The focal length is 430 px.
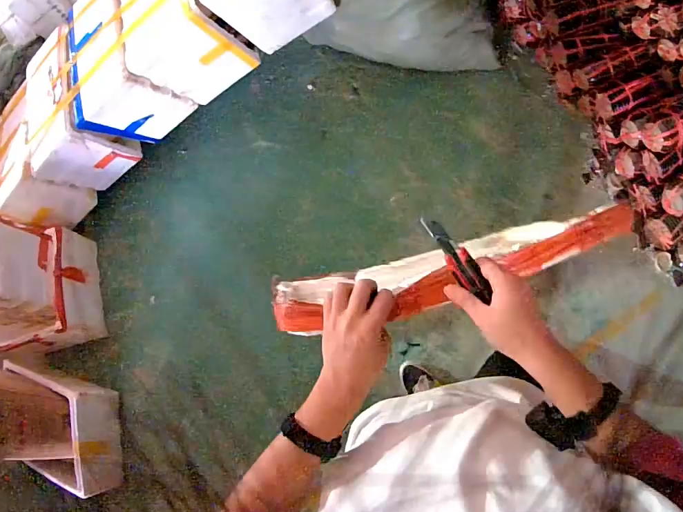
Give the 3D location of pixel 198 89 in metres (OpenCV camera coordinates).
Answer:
(-0.569, -0.599, 1.455)

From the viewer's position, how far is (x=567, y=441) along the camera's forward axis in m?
0.391

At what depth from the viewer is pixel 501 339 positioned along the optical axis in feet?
1.445

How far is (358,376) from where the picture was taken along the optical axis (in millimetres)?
455

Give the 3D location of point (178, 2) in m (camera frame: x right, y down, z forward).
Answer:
(-0.563, -0.754, 1.093)

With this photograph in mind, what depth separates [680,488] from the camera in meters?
0.278

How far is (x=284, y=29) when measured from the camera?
1346 mm

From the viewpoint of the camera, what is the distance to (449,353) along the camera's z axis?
5.082ft

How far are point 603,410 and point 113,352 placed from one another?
179.9 centimetres

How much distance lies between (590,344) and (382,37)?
152.2 centimetres

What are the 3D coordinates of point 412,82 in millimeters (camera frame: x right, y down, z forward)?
(304, -791, 1803)

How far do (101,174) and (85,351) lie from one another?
2.595ft

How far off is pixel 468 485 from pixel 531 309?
216 mm

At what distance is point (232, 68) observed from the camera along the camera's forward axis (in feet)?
4.735

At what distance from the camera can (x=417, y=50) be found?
1.633m

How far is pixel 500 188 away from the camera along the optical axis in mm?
1619
